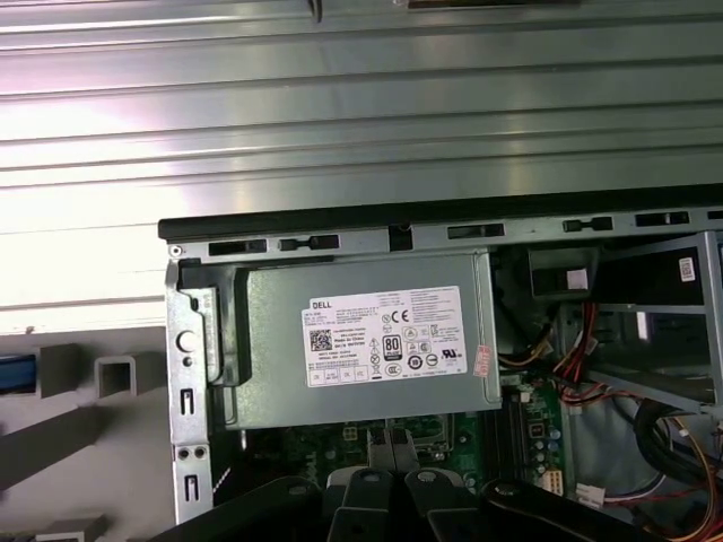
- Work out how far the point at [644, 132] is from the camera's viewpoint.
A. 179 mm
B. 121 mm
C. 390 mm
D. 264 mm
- C.
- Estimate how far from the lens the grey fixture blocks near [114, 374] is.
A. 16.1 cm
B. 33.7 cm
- B.
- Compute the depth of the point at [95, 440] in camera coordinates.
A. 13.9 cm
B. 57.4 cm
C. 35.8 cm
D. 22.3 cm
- C.
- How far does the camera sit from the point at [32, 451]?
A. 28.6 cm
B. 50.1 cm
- A.
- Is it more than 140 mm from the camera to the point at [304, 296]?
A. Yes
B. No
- A.
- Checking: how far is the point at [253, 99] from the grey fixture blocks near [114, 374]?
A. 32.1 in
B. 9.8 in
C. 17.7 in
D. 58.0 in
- B.
